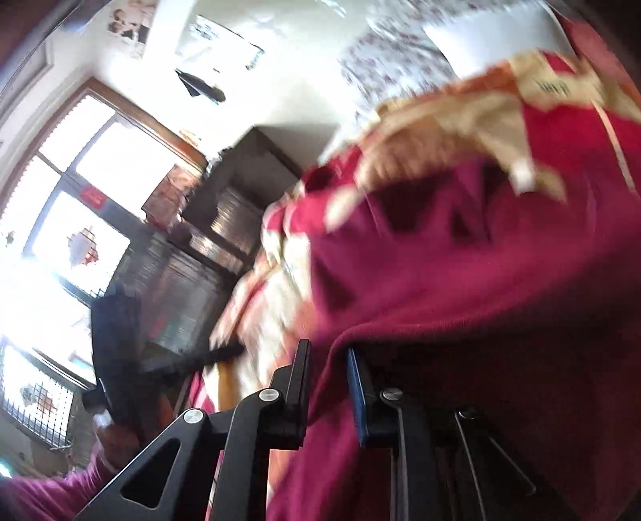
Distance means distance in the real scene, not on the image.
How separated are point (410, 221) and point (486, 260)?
0.083m

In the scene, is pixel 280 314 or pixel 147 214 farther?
pixel 147 214

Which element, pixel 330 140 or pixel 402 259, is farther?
pixel 330 140

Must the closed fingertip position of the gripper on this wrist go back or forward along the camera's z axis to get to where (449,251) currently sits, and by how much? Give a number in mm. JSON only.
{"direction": "forward", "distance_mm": 36}

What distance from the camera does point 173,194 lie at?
64.81 inches

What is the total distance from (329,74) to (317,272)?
4.015 feet

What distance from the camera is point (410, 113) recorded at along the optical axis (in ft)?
0.997

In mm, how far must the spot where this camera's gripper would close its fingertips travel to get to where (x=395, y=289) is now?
81

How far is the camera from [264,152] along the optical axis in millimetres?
1532

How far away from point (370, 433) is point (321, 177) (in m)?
0.508

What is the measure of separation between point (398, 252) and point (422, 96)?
398mm

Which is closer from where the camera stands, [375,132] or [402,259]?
[402,259]

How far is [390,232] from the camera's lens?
0.679ft

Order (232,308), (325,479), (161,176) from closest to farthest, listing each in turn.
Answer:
1. (325,479)
2. (232,308)
3. (161,176)

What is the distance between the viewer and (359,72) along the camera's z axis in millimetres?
590

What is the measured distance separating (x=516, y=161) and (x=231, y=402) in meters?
0.494

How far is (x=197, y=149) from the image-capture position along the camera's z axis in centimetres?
187.5

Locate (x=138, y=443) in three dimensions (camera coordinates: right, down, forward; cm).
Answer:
(-17.6, 15.2, 15.1)

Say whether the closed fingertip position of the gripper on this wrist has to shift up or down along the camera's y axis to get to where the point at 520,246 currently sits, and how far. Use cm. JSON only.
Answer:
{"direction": "up", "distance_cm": 6.2}

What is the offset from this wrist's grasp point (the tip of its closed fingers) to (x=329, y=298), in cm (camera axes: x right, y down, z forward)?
(0.6, -2.4, 8.9)

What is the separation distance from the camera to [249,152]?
1452 mm

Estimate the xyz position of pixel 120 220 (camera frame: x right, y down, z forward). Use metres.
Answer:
(-1.780, -0.564, 1.599)

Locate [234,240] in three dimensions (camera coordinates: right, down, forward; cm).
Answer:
(-84.7, -42.7, 227.1)

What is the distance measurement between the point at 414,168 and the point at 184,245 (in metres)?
2.094

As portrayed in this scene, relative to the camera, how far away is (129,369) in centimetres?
16.9

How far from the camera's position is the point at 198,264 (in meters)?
2.074

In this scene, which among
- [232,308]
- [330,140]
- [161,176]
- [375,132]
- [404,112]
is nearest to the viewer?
[404,112]
